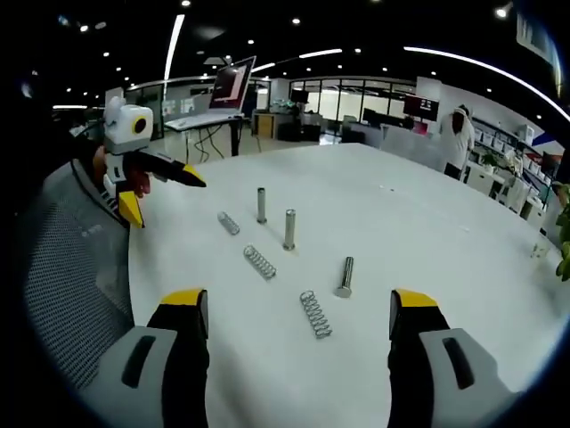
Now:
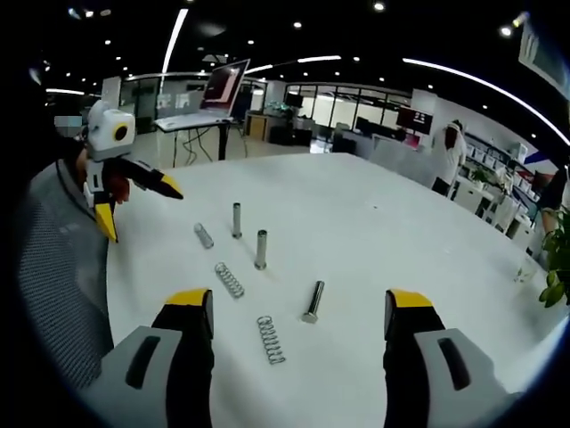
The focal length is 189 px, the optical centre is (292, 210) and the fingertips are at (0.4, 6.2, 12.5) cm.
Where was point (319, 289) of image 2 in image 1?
[349, 265]
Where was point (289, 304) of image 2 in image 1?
[322, 279]
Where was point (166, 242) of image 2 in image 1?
[190, 232]
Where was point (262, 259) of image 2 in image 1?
[290, 239]
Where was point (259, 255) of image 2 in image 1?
[288, 236]
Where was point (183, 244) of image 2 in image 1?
[208, 233]
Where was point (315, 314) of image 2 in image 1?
[349, 287]
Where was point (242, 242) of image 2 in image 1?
[267, 227]
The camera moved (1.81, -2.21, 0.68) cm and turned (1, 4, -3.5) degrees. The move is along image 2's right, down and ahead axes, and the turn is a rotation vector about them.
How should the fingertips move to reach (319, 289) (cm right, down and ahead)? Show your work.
Match in image 1: (349, 265)
Lens distortion: too large to triangulate
Estimated depth ≈ 21.7 cm
Right of the camera ≈ 3.2 cm
Down from the camera ≈ 9.8 cm
From the fingertips = (right, down, depth) − fingertips = (3.2, 9.8, 21.7) − (0.4, 6.2, 12.5) = (2.8, 3.6, 9.2) cm
Between the fingers? no
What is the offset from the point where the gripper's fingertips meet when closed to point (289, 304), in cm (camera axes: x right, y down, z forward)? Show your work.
Match in image 1: (322, 279)
Lens distortion: too large to triangulate
Estimated depth ≈ 20.1 cm
Right of the camera ≈ -0.4 cm
Down from the camera ≈ 10.9 cm
From the fingertips = (right, down, depth) − fingertips = (-0.4, 10.9, 20.1) − (0.4, 6.2, 12.5) = (-0.8, 4.7, 7.6) cm
Between the fingers? no
